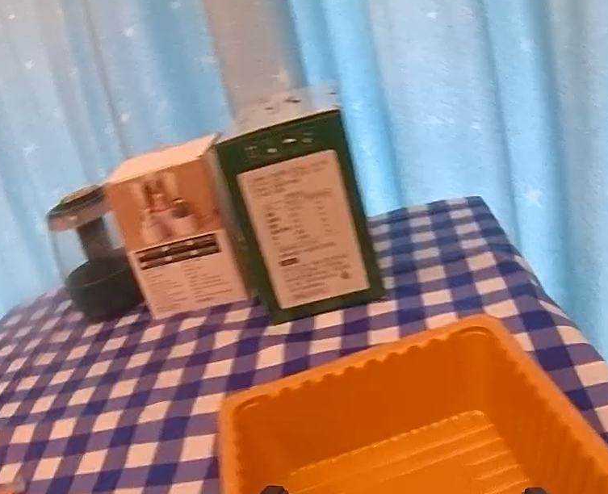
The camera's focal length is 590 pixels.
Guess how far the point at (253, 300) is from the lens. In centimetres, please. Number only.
71.4

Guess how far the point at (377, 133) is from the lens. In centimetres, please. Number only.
89.9

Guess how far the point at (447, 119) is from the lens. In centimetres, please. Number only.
81.6

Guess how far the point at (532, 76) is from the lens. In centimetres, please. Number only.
80.2

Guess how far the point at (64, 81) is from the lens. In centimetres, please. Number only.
101.2

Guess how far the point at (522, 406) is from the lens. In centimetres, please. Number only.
36.4

